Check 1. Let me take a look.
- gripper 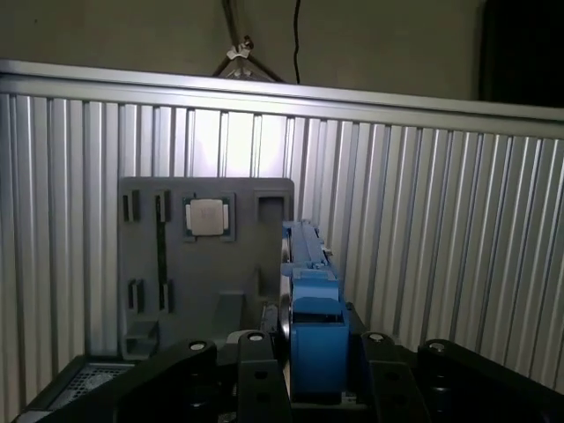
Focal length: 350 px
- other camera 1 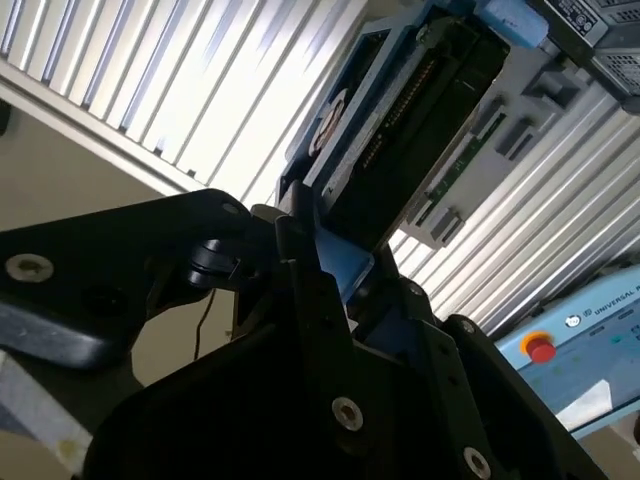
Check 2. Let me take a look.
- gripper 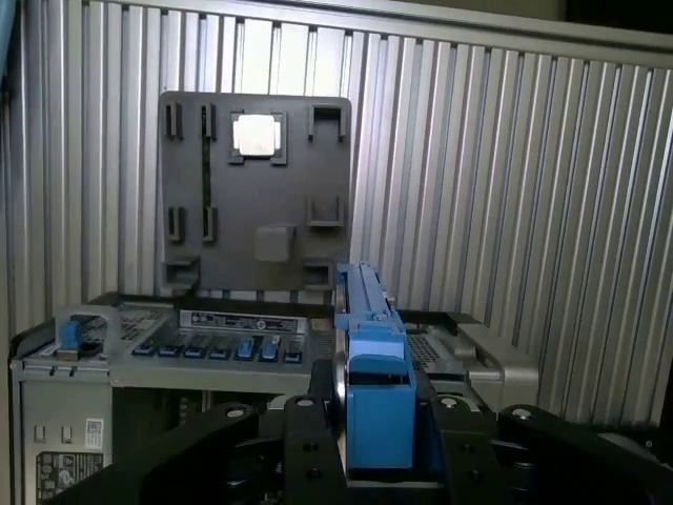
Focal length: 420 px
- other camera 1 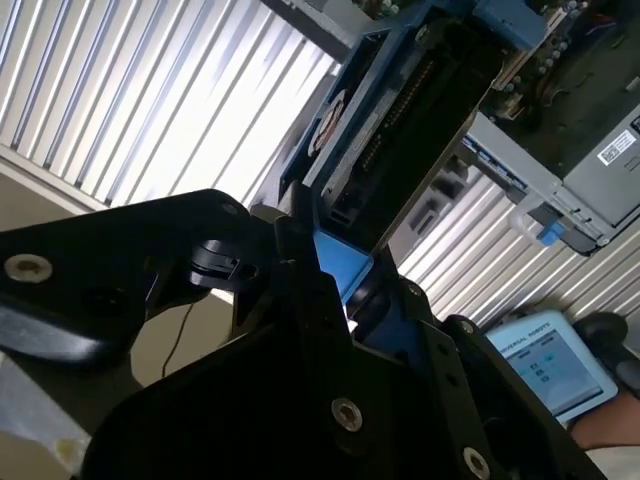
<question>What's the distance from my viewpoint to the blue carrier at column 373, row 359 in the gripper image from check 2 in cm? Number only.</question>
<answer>12.9</answer>
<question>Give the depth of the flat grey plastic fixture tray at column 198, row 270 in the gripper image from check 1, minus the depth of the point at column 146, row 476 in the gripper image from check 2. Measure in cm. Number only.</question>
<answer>34.5</answer>
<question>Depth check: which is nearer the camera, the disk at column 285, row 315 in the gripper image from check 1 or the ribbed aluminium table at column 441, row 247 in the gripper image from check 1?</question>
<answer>disk</answer>
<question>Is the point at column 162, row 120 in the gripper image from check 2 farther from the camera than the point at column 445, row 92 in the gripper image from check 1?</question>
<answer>no</answer>
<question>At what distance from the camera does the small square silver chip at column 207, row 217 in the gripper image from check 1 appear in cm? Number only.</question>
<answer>40.3</answer>
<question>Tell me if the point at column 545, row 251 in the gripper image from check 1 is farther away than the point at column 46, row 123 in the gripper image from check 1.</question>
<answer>yes</answer>
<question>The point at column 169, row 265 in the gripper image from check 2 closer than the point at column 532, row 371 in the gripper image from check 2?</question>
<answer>no</answer>
